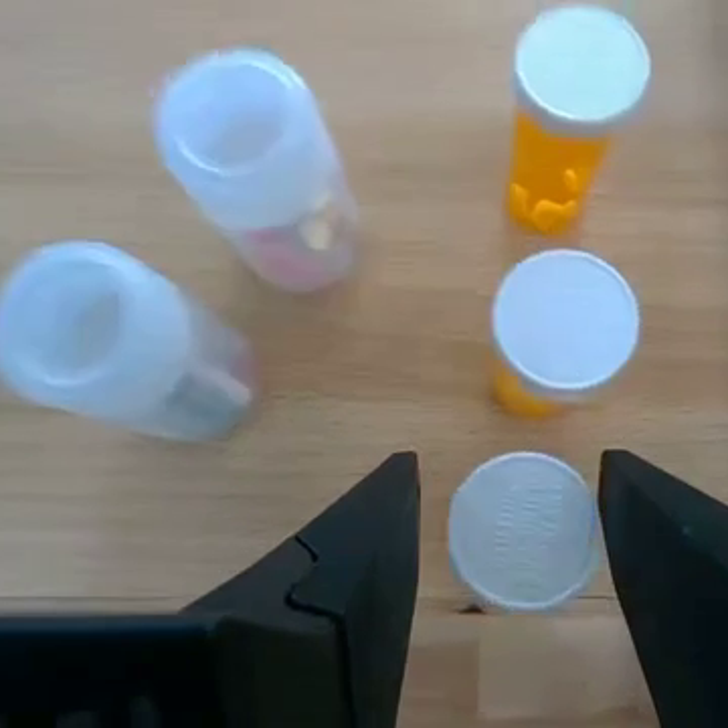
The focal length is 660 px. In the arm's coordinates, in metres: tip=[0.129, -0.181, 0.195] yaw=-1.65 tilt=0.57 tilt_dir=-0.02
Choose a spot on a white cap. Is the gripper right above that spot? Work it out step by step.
White cap: at (522, 514)
Where the gripper would land: (521, 477)
Gap right in the image ≈ 0.000 m
Gap up in the image ≈ -0.006 m
Image right, in the arm's axes = (cos(yaw), sin(yaw)) = (cos(-1.65), sin(-1.65)) = (-0.079, -0.997)
Image up, in the arm's axes = (-sin(yaw), cos(yaw)) = (0.997, -0.079)
Move = gap right * image right + gap up * image up = 0.000 * (-0.079, -0.997) + (-0.006) * (0.997, -0.079) = (-0.006, 0.000) m
Target = tip + move = (0.129, -0.181) + (-0.006, 0.000) = (0.123, -0.181) m
Length of the move = sqrt((-0.006)^2 + 0.000^2) = 0.006 m
Lined up (within 0.02 m)? 0.006 < 0.02, so yes
